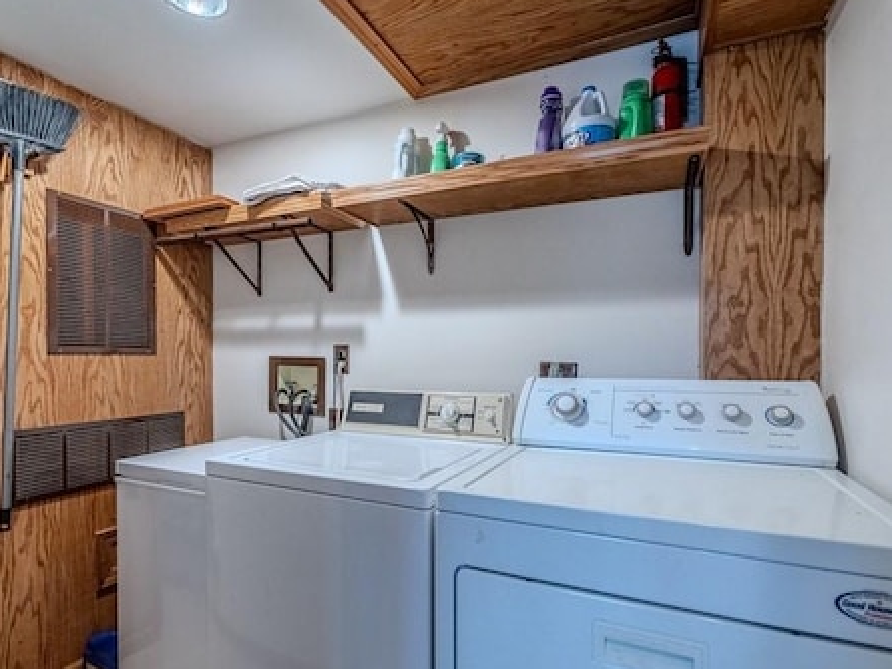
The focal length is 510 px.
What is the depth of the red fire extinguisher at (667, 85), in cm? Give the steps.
Edges: (662, 38), (662, 131)
Physical size ≈ 26.4 cm
Size in pixels = 131 - 38 = 93 px
Depth = focal length × physical size / size in pixels = 510 × 26.4 / 93 = 144.8 cm
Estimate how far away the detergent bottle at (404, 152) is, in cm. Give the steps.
Edges: (406, 126), (404, 177)
Physical size ≈ 18.0 cm
Size in pixels = √((406 - 404)² + (177 - 126)²) = 51 px
Depth = focal length × physical size / size in pixels = 510 × 18.0 / 51 = 180.0 cm
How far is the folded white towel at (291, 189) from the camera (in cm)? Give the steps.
Edges: (241, 200), (338, 182)
Physical size ≈ 35.2 cm
Size in pixels = √((338 - 241)² + (200 - 182)²) = 99 px
Depth = focal length × physical size / size in pixels = 510 × 35.2 / 99 = 181.3 cm
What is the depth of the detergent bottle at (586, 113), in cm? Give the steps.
Edges: (589, 85), (589, 145)
Physical size ≈ 17.4 cm
Size in pixels = 145 - 85 = 60 px
Depth = focal length × physical size / size in pixels = 510 × 17.4 / 60 = 147.9 cm
